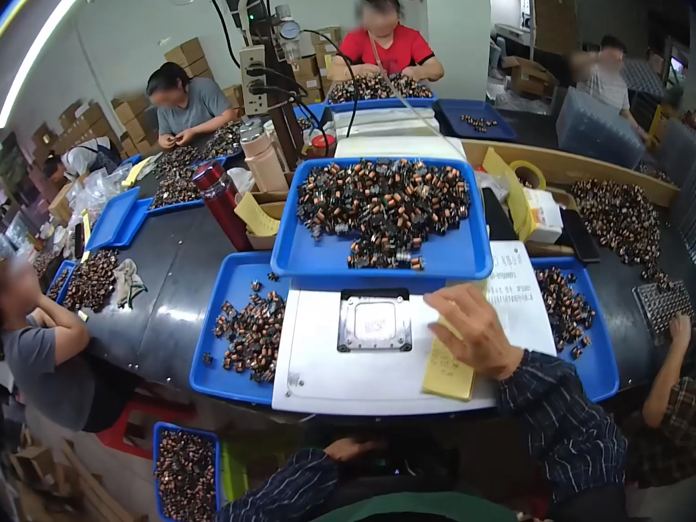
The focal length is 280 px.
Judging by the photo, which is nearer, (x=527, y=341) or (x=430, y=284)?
(x=527, y=341)

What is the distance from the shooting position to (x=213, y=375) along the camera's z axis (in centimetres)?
46.6

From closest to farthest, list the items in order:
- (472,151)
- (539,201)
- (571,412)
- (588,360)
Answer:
(571,412) → (588,360) → (539,201) → (472,151)

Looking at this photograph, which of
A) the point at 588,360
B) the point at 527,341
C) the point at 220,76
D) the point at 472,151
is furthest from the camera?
the point at 220,76

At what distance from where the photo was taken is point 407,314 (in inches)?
14.50

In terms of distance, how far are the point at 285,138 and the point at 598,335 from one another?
86.1 cm

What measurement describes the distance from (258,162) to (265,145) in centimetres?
4.3

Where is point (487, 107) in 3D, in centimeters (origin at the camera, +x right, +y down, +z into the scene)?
(59.8, -67.2, 95.7)

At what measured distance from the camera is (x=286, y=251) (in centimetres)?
44.4

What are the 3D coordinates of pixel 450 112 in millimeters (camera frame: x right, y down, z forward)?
(407, -600, 942)

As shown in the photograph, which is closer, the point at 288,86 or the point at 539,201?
the point at 539,201

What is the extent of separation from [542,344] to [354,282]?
28.6 centimetres

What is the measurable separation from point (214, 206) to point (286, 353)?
0.366 metres

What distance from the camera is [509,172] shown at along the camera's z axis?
575 mm

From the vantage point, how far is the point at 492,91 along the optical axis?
64.00 inches

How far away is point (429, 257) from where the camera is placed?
1.318 feet

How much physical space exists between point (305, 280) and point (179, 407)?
118.3cm

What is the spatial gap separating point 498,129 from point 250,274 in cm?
101.7

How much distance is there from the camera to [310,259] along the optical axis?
0.435m

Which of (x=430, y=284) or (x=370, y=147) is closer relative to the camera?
(x=430, y=284)

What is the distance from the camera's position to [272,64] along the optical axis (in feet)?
1.571

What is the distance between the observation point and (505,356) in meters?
0.258

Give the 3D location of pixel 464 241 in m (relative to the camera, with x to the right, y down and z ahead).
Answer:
(0.185, -0.032, 0.410)
